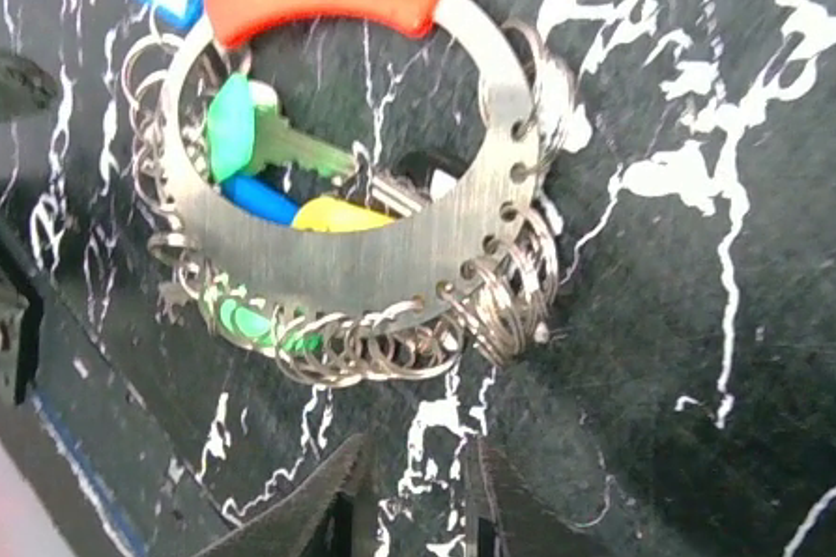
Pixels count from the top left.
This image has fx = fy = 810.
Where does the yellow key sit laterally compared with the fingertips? 0.024m to the left.
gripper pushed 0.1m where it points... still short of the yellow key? Nope.
